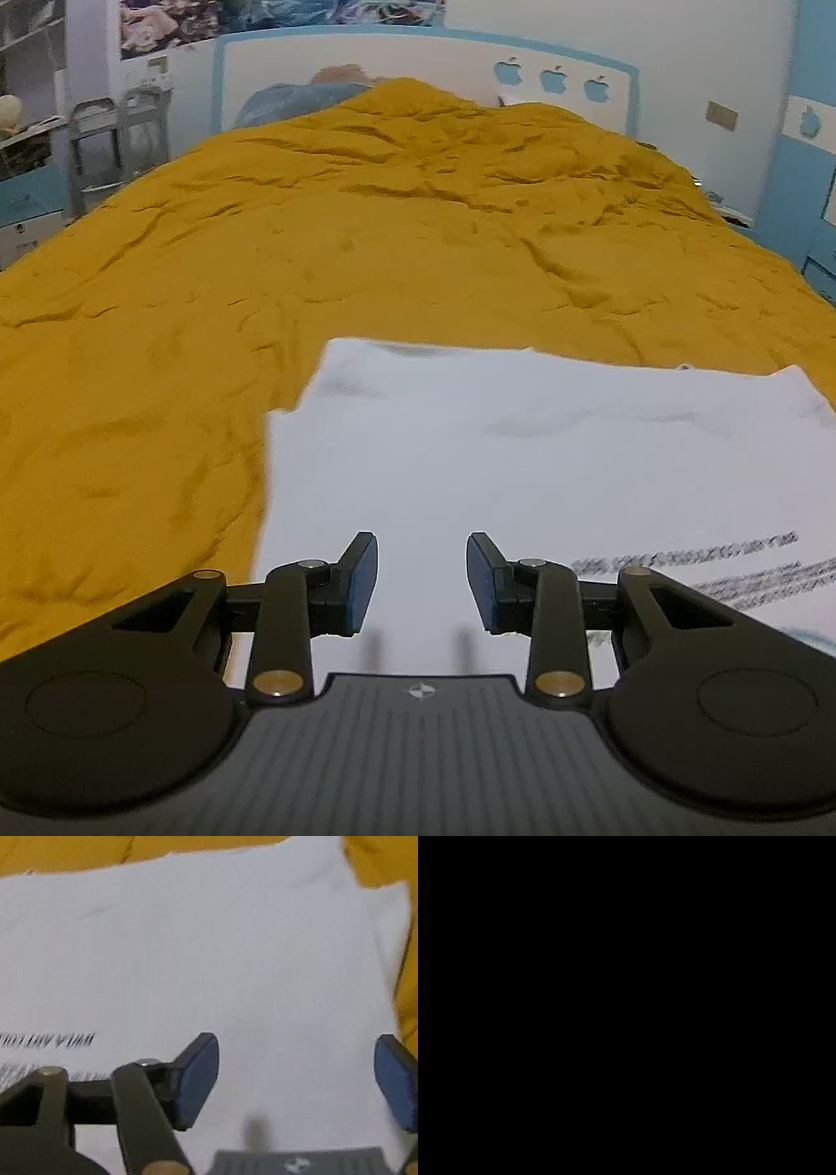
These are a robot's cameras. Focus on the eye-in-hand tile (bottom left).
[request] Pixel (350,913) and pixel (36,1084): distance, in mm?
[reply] 238 millimetres.
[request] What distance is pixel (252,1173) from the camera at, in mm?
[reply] 61 millimetres.
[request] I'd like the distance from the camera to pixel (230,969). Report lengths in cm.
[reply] 27 centimetres.
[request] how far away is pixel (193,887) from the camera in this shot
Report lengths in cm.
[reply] 34 centimetres.
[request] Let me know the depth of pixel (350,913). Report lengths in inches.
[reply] 11 inches.
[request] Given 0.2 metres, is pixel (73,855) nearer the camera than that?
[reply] No.
